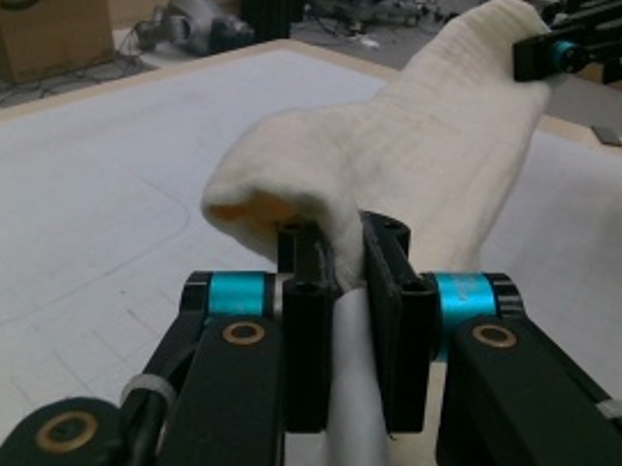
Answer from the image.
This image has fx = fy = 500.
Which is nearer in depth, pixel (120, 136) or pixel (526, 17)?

pixel (526, 17)

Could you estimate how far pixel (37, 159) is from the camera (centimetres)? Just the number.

35.9

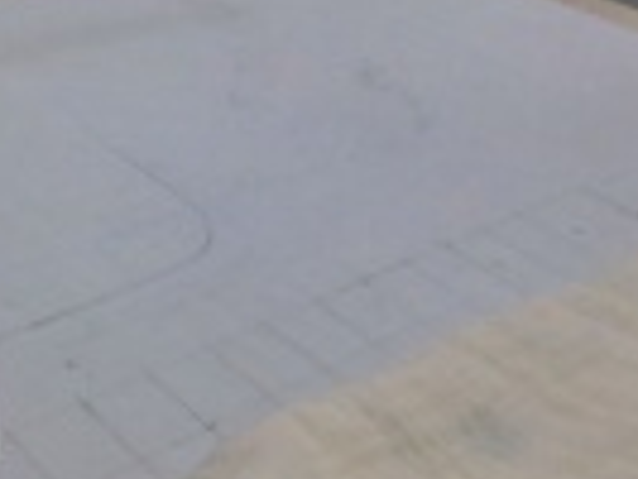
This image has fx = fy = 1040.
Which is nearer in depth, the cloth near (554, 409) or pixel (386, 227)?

cloth near (554, 409)

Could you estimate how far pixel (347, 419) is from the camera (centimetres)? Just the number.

22.5

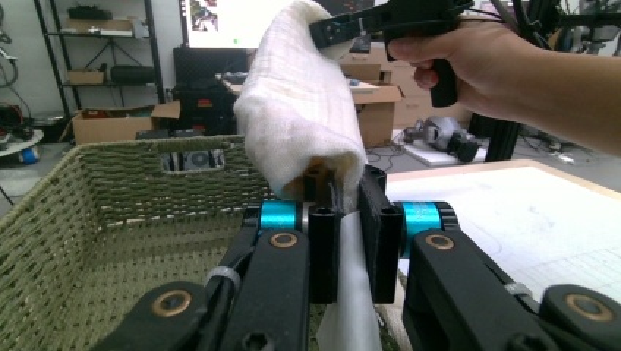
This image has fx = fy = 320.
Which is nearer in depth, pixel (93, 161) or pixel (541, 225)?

pixel (93, 161)

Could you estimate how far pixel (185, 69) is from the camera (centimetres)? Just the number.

275.3

